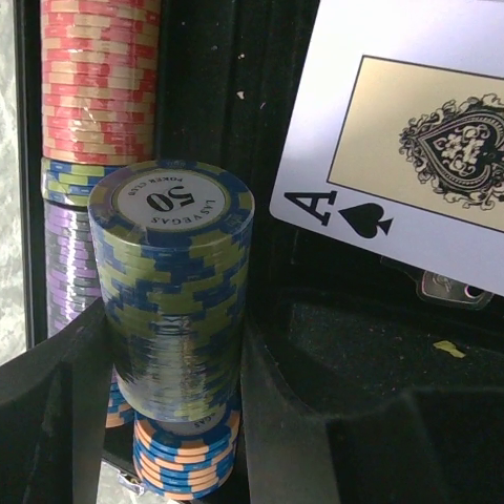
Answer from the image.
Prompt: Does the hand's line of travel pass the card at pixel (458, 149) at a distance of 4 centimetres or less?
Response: no

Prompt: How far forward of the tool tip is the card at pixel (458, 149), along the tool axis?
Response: about 0.8 centimetres

